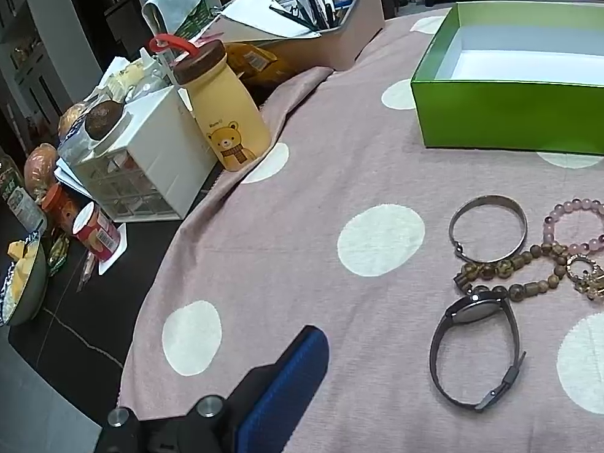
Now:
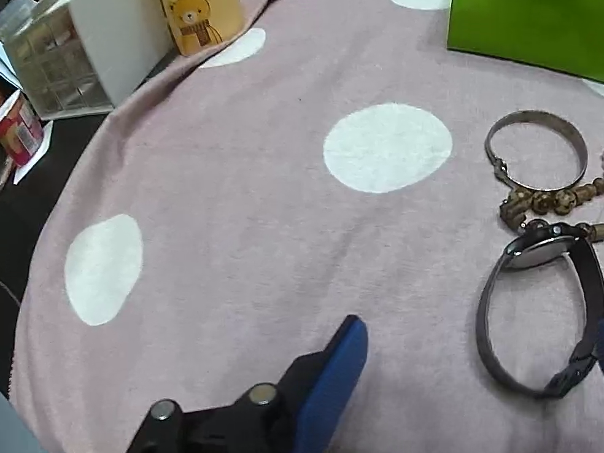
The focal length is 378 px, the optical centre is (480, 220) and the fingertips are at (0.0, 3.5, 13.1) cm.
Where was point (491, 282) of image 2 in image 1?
[439, 334]
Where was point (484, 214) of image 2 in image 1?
[445, 285]
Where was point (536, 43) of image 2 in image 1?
[494, 131]
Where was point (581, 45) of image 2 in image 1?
[529, 127]
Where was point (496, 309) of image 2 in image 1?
[450, 351]
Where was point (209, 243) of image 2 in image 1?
[266, 318]
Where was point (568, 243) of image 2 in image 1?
[495, 303]
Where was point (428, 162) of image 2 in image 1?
[408, 250]
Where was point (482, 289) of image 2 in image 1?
[432, 340]
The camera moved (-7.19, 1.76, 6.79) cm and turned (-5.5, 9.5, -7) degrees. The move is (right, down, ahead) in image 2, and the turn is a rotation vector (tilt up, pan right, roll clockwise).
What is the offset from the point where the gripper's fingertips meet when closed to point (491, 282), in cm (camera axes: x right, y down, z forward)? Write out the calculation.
Match in image 1: (439, 334)
Lens distortion: small
With the camera's turn undone = (439, 334) rotated by (5.5, -9.5, 7) degrees = (364, 289)
Parallax in x = 364 - 491 = -127 px
Pixels from centre = 364 - 480 = -116 px
Depth = (focal length × move right - pixels from centre × move ahead) / parallax = (378 × (-7.19) - (-116) × 6.79) / (-127) = (-2717.82 - (-787.64)) / (-127) = -1930.18 / (-127) = 15.2 cm
Right of the camera = (x - centre x) × depth / focal length = (491 - 480) × 15.2 / 378 = 0.4 cm
Down from the camera = (y - centre y) × depth / focal length = (282 - 220) × 15.2 / 378 = 2.5 cm
From the fingertips = (right, down, depth) - fingertips = (0.4, 2.5, 15.2) - (0.0, 3.5, 13.1) = (0.4, -1.0, 2.1) cm
Between the fingers? no
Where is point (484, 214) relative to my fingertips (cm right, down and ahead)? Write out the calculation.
Match in image 1: (445, 285)
Lens distortion: small
With the camera's turn undone = (445, 285) rotated by (5.5, -9.5, 7) degrees = (375, 241)
Parallax in x = 375 - 484 = -109 px
Pixels from centre = 375 - 480 = -105 px
Depth = (focal length × move right - pixels from centre × move ahead) / parallax = (378 × (-7.19) - (-105) × 6.79) / (-109) = (-2717.82 - (-712.95)) / (-109) = -2004.87 / (-109) = 18.4 cm
Right of the camera = (x - centre x) × depth / focal length = (484 - 480) × 18.4 / 378 = 0.2 cm
Down from the camera = (y - centre y) × depth / focal length = (214 - 220) × 18.4 / 378 = -0.3 cm
From the fingertips = (right, down, depth) - fingertips = (0.2, -0.3, 18.4) - (0.0, 3.5, 13.1) = (0.2, -3.8, 5.3) cm
Between the fingers? no
